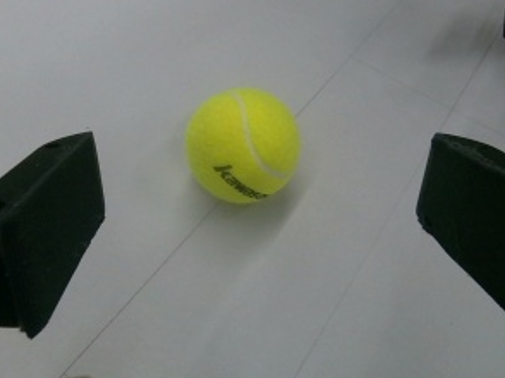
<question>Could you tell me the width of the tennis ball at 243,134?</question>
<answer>6.3 centimetres</answer>
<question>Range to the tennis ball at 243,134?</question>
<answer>19.1 centimetres</answer>
